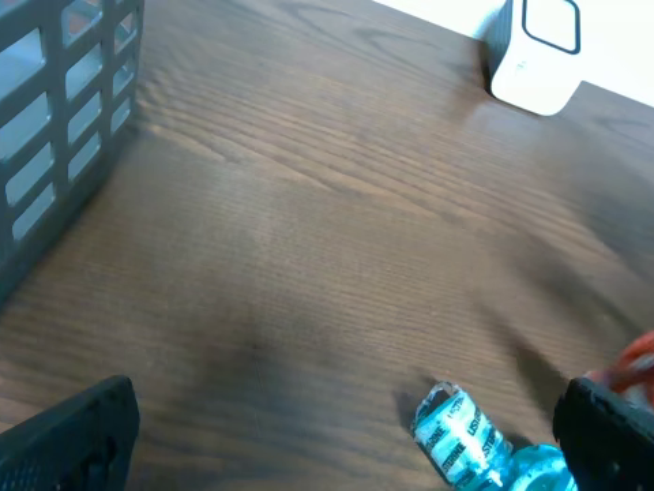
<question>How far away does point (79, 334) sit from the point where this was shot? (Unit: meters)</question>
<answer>0.202 m</answer>
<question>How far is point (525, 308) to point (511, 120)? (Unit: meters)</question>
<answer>0.231 m</answer>
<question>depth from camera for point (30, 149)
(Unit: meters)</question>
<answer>0.160 m</answer>
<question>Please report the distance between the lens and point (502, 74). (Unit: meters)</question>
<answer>0.429 m</answer>
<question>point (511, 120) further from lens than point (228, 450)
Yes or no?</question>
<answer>yes</answer>
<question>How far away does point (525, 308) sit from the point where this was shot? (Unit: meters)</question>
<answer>0.295 m</answer>
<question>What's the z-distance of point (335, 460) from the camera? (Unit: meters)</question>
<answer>0.202 m</answer>
